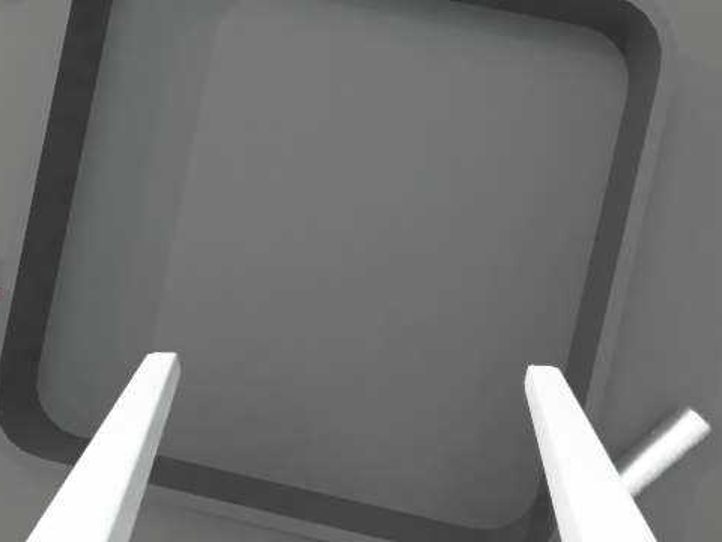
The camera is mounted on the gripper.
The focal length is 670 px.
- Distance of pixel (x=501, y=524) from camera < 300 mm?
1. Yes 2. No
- 1.
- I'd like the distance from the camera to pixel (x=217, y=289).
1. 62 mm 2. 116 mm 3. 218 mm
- 3.
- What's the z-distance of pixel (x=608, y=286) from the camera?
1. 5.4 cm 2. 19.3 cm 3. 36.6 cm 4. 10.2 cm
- 2.
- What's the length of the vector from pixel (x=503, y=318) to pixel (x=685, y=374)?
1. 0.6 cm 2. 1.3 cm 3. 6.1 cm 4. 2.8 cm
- 3.
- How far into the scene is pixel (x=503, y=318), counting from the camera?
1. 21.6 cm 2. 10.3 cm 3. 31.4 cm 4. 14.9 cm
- 1.
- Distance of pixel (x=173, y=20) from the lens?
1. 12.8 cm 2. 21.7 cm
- 2.
